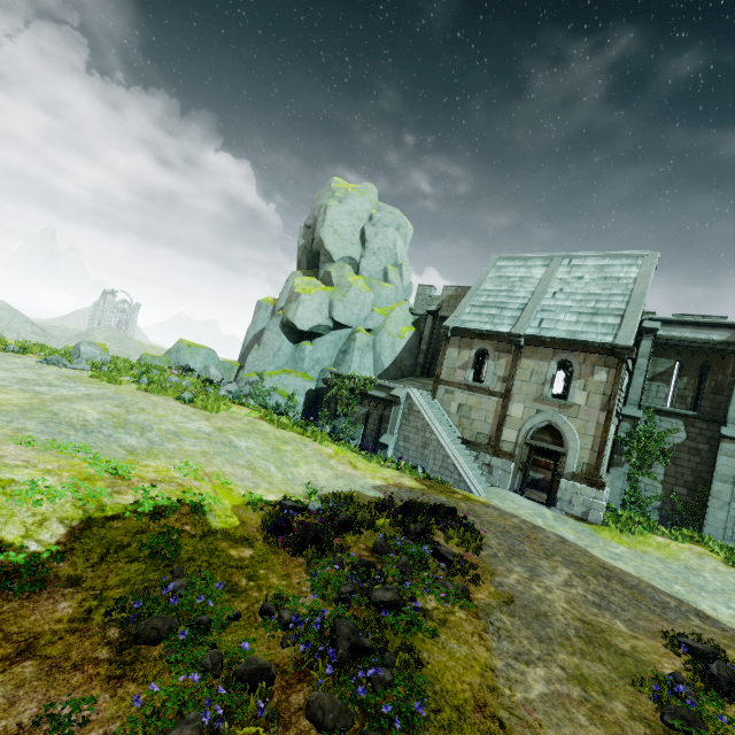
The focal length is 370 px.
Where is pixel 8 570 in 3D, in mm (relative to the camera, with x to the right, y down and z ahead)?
(-4673, 2639, 4785)

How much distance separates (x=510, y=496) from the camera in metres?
16.7

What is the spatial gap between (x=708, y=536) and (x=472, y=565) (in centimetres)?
1324

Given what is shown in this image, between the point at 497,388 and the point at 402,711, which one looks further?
the point at 497,388

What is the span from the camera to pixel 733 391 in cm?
1650

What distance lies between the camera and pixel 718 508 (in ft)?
52.1

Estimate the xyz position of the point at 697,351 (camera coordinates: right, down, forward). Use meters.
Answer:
(15.99, -0.75, 17.80)

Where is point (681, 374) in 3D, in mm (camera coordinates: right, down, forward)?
(15411, 366, 18031)

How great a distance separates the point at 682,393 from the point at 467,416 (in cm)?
1025

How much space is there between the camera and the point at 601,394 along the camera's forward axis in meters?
15.9

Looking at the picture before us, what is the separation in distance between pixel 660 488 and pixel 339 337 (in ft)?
63.0

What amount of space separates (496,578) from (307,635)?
17.0ft

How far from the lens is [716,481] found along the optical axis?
1609 cm

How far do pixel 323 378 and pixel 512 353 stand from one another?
36.1 ft

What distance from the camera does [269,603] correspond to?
5660mm

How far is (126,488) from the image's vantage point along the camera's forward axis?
280 inches

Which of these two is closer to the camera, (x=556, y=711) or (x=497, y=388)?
(x=556, y=711)

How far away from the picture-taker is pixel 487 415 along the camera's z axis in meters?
18.7

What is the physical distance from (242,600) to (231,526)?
2.01 m

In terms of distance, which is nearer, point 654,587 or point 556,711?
point 556,711

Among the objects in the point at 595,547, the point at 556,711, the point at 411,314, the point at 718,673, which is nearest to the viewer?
the point at 556,711

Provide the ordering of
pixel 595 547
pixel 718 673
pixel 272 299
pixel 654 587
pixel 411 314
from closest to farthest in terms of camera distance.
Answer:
pixel 718 673, pixel 654 587, pixel 595 547, pixel 411 314, pixel 272 299

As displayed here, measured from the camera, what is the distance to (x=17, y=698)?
3.62 metres
